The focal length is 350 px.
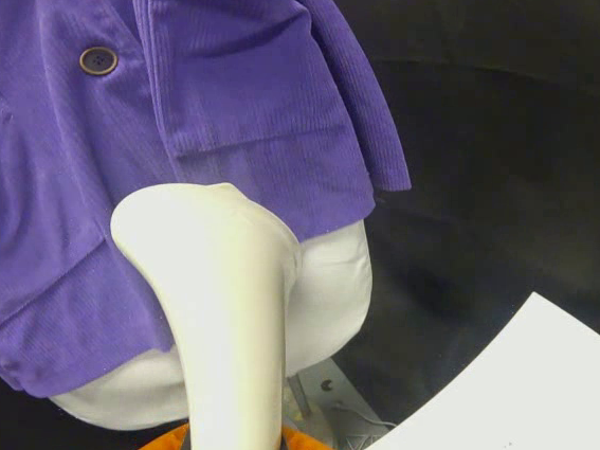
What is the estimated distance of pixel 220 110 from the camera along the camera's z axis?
0.20 metres

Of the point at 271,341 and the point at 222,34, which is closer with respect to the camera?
the point at 271,341

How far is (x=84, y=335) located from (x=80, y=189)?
0.393 ft

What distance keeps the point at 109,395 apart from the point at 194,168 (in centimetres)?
22.4

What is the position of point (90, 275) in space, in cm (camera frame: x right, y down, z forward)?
(-13.2, 3.3, 18.9)

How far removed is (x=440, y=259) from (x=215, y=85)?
2.490 feet

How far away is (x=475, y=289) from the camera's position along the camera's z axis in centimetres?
76.0

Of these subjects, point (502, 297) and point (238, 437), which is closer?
point (238, 437)

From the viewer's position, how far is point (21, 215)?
6.47 inches

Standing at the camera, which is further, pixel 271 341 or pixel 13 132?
pixel 13 132

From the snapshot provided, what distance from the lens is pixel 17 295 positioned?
17.0 cm

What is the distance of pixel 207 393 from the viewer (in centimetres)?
10.5

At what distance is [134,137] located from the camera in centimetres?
17.0

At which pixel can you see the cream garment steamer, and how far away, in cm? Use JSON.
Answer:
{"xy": [221, 331], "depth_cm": 11.3}

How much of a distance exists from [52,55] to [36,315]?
0.639 feet

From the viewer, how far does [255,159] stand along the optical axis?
0.710 ft

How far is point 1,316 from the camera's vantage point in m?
0.17

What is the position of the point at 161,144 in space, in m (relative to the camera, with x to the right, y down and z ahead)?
(-0.073, -0.053, 0.177)
